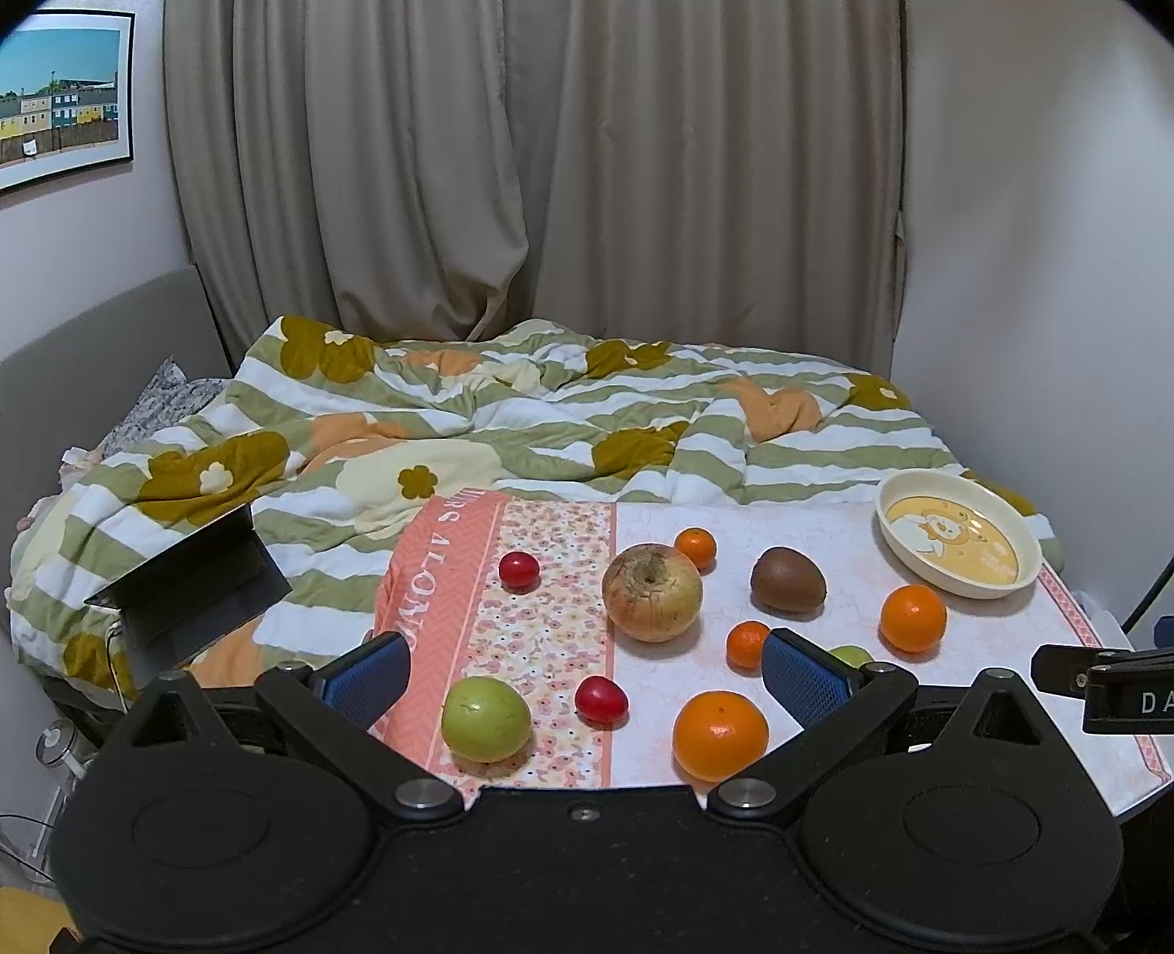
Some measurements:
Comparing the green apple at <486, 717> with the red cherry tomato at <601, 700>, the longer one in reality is the green apple.
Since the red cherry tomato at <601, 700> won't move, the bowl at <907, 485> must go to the left in the image to meet it.
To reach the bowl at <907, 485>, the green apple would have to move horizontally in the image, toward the right.
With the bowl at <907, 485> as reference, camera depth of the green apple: closer.
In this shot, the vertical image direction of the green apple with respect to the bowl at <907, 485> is down.
